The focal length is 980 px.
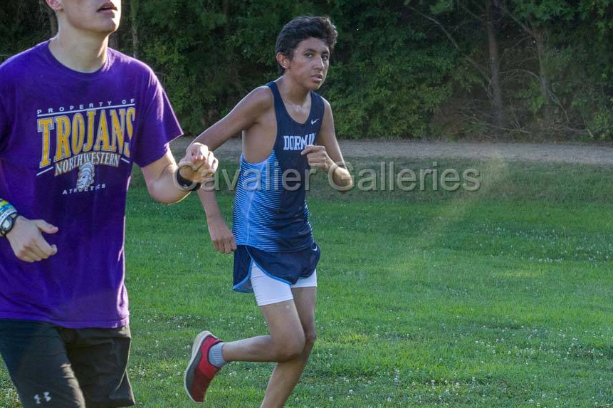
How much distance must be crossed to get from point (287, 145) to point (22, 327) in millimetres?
1944

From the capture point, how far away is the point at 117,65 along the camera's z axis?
3646mm

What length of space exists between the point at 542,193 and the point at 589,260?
4.81m

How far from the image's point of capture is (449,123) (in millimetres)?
21992

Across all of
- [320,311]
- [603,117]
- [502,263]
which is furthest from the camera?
[603,117]

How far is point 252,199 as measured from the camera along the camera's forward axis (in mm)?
4984

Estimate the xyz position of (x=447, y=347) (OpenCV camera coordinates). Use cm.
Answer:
(101, 103, 706)

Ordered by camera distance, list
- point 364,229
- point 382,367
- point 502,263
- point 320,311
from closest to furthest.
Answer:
1. point 382,367
2. point 320,311
3. point 502,263
4. point 364,229

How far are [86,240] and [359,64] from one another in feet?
62.0

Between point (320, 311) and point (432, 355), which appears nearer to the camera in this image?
point (432, 355)

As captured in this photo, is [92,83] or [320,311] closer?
[92,83]

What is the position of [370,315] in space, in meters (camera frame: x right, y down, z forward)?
(0.53, 0.92, 8.11)

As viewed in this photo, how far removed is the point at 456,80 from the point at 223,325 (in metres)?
15.1

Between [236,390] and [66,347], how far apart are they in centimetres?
256

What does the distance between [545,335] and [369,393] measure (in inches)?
84.8

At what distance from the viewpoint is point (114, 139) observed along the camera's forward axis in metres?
3.58

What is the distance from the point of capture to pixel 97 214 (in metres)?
3.53

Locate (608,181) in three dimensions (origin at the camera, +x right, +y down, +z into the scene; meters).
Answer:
(4.95, -0.37, 16.01)

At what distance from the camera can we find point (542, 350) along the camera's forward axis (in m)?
7.02

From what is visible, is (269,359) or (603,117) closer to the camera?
(269,359)

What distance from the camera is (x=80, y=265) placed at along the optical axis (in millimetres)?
3479

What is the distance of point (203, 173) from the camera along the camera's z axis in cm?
371

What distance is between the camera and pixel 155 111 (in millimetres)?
3794
